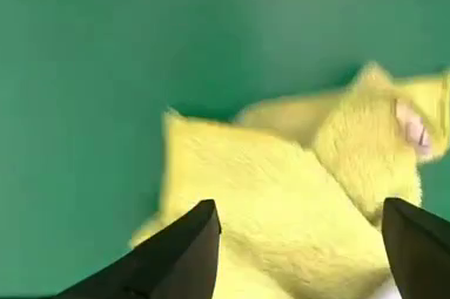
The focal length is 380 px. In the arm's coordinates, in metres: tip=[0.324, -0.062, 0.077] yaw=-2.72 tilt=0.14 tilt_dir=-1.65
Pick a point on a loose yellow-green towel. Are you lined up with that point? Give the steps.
Loose yellow-green towel: at (275, 218)
Where the gripper would land: (275, 165)
Gap right in the picture: about 0.001 m
Gap up in the picture: about -0.025 m
Picture right, in the arm's axes = (cos(yaw), sin(yaw)) = (cos(-2.72), sin(-2.72)) = (-0.912, -0.409)
Picture up, in the arm's axes = (-sin(yaw), cos(yaw)) = (0.409, -0.912)
Move = gap right * picture right + gap up * picture up = 0.001 * (-0.912, -0.409) + (-0.025) * (0.409, -0.912) = (-0.011, 0.022) m
Goal = tip + move = (0.324, -0.062) + (-0.011, 0.022) = (0.313, -0.040) m
Distance to move = sqrt((-0.011)^2 + 0.022^2) = 0.025 m
Lined up (within 0.02 m)? 0.025 >= 0.02, so no
